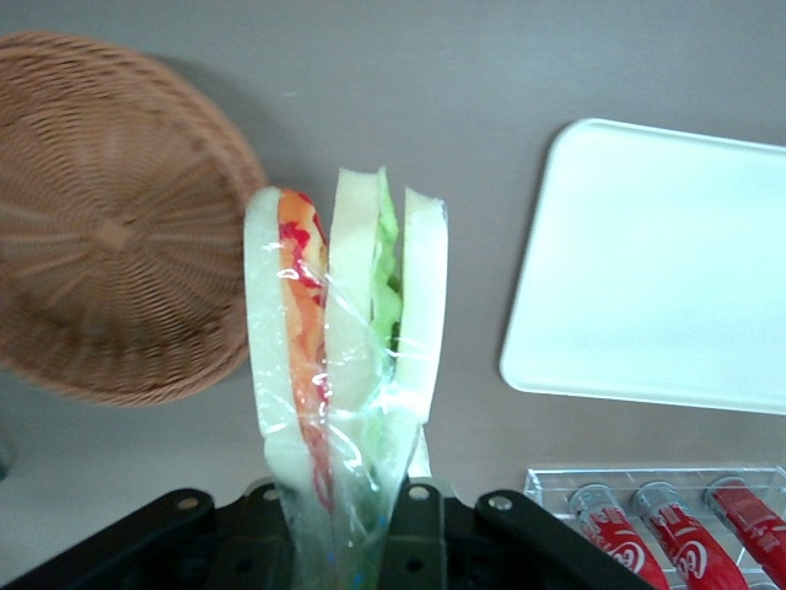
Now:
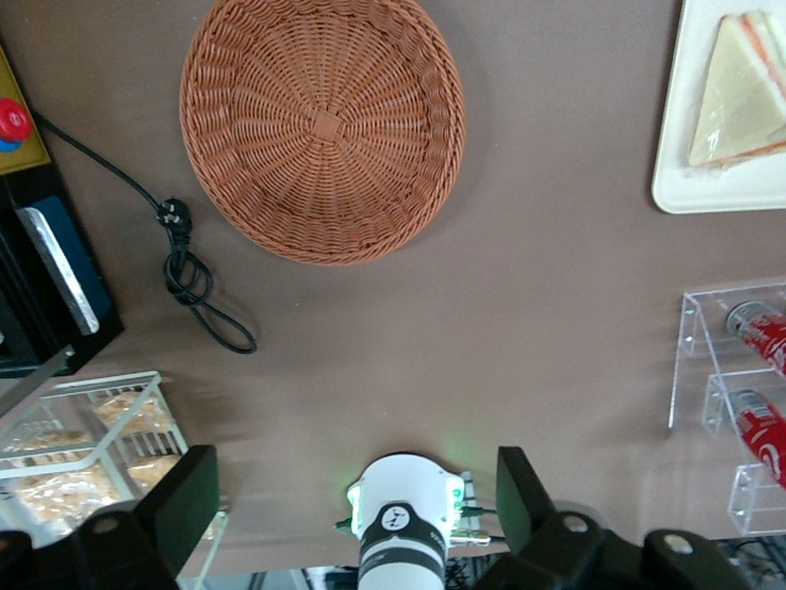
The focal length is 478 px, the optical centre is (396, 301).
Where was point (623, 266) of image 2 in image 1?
[465, 433]
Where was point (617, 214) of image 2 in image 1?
[462, 380]
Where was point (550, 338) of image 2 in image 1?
hidden
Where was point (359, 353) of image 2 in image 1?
[148, 493]
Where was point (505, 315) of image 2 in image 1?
hidden
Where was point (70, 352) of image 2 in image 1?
out of view
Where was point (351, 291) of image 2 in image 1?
[142, 423]
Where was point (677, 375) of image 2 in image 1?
hidden
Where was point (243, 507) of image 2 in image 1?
out of view
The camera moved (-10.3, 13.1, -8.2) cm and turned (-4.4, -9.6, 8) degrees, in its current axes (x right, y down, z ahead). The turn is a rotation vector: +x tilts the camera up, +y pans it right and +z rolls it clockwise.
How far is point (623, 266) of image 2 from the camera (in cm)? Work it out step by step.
In image 1: (465, 433)
Lens distortion: small
With the camera's turn undone = (465, 433) rotated by (4.4, 9.6, -8) degrees = (563, 382)
Disparity in y = 382 - 266 = 116 px
Pixels from centre = 382 - 301 = 81 px
Depth = (focal length × move down - pixels from centre × move ahead) / disparity = (478 × 13.1 - 81 × (-8.2)) / 116 = (6261.8 - (-664.2)) / 116 = 6926 / 116 = 59.7 cm
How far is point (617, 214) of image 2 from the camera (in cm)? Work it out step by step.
In image 1: (462, 380)
Lens distortion: small
With the camera's turn undone = (462, 380) rotated by (4.4, 9.6, -8) degrees = (553, 329)
Disparity in y = 329 - 214 = 115 px
Pixels from centre = 329 - 301 = 28 px
Depth = (focal length × move down - pixels from centre × move ahead) / disparity = (478 × 13.1 - 28 × (-8.2)) / 115 = (6261.8 - (-229.6)) / 115 = 6491.4 / 115 = 56.4 cm
